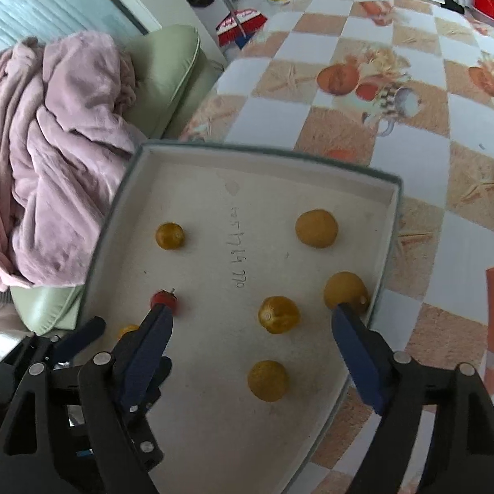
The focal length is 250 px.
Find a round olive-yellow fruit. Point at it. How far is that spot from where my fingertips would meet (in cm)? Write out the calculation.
Where the fingertips would meet: at (253, 310), depth ≈ 12.9 cm
Round olive-yellow fruit: at (317, 228), depth ≈ 14.1 cm
Ahead = object depth - fingertip depth = 14.1 - 12.9 = 1.2 cm
Right of the fingertips ≈ 3.7 cm
Down from the fingertips ≈ -4.3 cm
Straight-line distance = sqrt(ahead^2 + right^2 + down^2) = sqrt(1.2^2 + 3.7^2 + (-4.3)^2) = 5.8 cm
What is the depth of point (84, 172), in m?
0.394
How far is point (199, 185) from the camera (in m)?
0.202
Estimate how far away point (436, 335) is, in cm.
11.8
